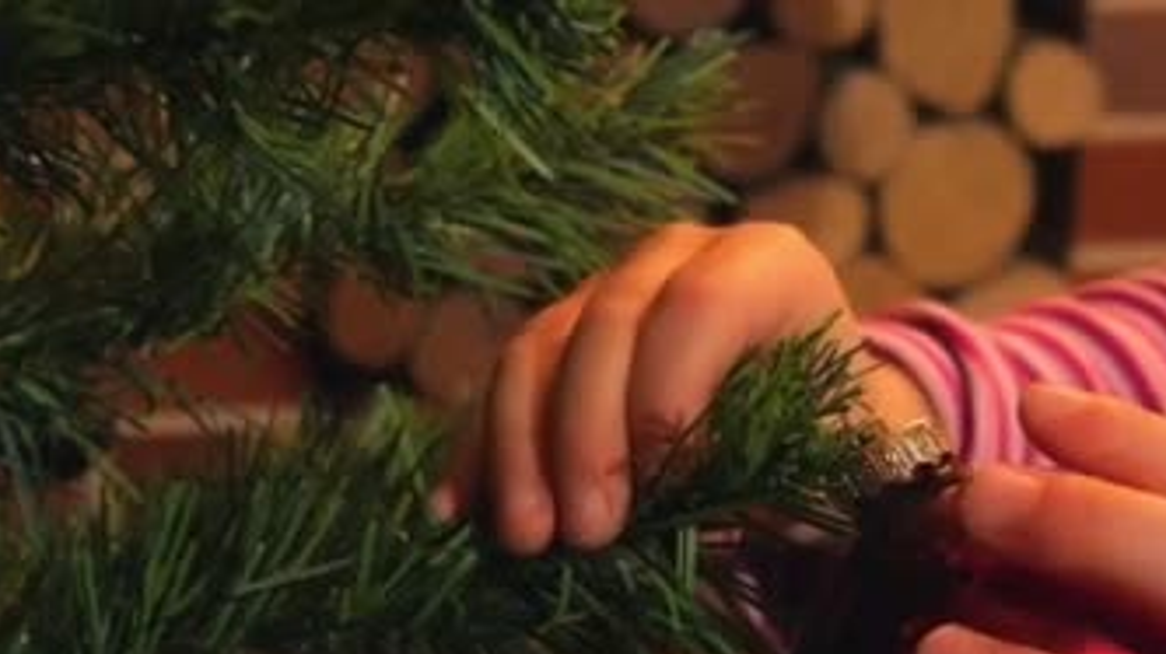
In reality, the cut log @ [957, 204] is 0.07m wide.
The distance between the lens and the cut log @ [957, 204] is 1.29m.
